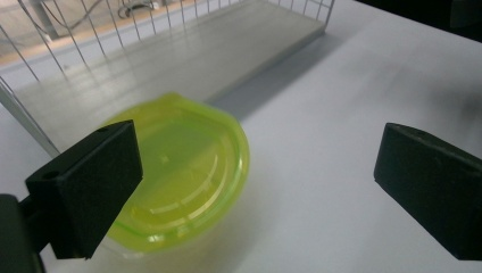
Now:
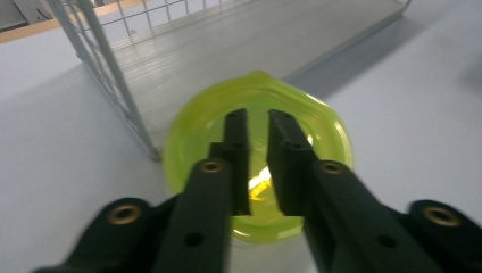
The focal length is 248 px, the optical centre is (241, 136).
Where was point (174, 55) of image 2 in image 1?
[105, 85]
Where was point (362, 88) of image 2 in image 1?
[287, 99]
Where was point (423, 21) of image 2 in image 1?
[342, 35]
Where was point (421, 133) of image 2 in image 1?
[340, 134]
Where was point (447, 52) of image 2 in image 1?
[362, 61]
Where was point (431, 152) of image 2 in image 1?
[348, 150]
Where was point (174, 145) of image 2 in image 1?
hidden
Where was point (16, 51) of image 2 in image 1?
out of view
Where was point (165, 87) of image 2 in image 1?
[94, 116]
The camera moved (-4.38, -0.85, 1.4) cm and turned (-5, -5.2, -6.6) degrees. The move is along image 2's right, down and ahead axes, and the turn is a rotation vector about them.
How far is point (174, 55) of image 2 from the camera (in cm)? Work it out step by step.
In image 1: (105, 85)
Lens distortion: small
Corrected for the turn = (105, 85) rotated by (5, 5.2, 6.6) degrees = (138, 51)
Parallax in x = 138 − 174 = -36 px
Pixels from centre = 138 − 241 = -103 px
Depth = (focal length × move right − pixels from centre × move ahead) ÷ parallax = (248 × (-4.38) − (-103) × 1.4) ÷ (-36) = (-1086.24 − (-144.2)) ÷ (-36) = -942.04 ÷ (-36) = 26.2 cm
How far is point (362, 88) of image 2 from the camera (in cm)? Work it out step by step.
In image 1: (287, 99)
Lens distortion: small
Corrected for the turn = (287, 99) rotated by (5, 5.2, 6.6) degrees = (317, 83)
Parallax in x = 317 − 362 = -45 px
Pixels from centre = 317 − 241 = 76 px
Depth = (focal length × move right − pixels from centre × move ahead) ÷ parallax = (248 × (-4.38) − 76 × 1.4) ÷ (-45) = (-1086.24 − 106.4) ÷ (-45) = -1192.64 ÷ (-45) = 26.5 cm
